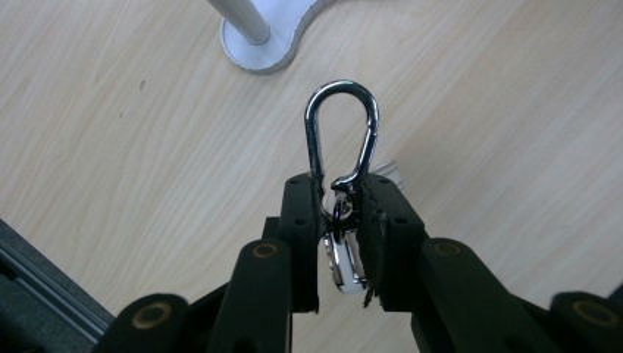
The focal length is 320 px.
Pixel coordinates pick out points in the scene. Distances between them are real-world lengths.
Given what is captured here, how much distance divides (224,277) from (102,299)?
12.2 cm

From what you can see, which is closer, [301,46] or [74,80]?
[301,46]

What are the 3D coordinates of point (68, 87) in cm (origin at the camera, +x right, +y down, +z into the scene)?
(-21.4, -7.8, 27.8)

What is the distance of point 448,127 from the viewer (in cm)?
24.5

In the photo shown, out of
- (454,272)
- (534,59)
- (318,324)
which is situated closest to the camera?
(454,272)

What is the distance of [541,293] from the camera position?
9.75 inches

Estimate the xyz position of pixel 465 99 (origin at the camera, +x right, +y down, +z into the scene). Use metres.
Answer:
(0.117, -0.059, 0.242)

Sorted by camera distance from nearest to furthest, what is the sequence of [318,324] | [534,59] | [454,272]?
1. [454,272]
2. [534,59]
3. [318,324]

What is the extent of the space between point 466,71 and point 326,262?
0.185 m

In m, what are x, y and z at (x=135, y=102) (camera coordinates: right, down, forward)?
(-0.151, -0.064, 0.272)

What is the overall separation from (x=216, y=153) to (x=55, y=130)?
152mm

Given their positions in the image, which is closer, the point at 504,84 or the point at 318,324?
the point at 504,84

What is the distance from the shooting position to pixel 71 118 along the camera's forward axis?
0.280 m

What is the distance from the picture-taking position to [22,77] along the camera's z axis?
28.2cm

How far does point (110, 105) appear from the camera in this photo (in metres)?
0.275

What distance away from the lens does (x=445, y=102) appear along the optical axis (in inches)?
9.58

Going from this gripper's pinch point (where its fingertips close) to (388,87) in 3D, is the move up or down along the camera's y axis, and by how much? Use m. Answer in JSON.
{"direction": "up", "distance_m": 0.077}

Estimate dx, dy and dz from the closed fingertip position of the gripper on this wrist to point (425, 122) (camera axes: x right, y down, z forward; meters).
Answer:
(0.078, -0.049, 0.133)

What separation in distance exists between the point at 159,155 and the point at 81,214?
0.095m

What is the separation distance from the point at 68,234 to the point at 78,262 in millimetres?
27

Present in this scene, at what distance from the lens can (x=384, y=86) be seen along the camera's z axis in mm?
248

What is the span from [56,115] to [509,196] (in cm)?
38.7

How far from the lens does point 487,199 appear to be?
0.808 ft

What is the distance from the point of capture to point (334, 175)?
258mm

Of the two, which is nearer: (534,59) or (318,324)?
(534,59)

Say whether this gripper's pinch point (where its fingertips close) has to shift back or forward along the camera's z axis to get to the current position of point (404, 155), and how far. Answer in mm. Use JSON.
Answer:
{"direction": "forward", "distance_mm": 137}

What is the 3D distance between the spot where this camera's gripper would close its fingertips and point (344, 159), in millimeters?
146
